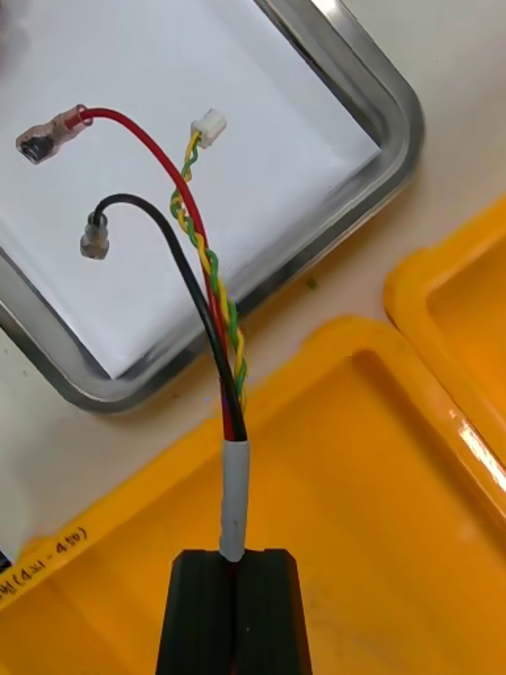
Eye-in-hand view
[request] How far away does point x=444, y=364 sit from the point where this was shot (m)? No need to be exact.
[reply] 0.25 m
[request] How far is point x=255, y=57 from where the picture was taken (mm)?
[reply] 290 mm
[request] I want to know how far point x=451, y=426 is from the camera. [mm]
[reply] 259 mm
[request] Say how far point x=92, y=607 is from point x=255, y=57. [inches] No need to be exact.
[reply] 15 in
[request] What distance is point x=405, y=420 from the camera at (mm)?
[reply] 326 mm
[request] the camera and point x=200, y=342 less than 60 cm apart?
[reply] Yes
